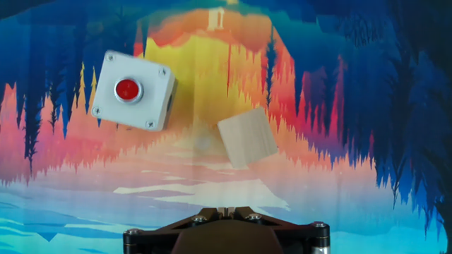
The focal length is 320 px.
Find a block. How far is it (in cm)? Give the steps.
Location: (245, 130)
Endpoints: (239, 115), (256, 160)
Size in the image = √((256 - 239)² + (160 - 115)²) = 48 px
True size ≈ 5.9 cm
Distance from the camera = focal length × true size / size in the image = 320 × 5.9 / 48 = 39.3 cm
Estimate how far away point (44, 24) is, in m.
0.428
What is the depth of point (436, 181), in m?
0.456
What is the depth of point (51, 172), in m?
0.430
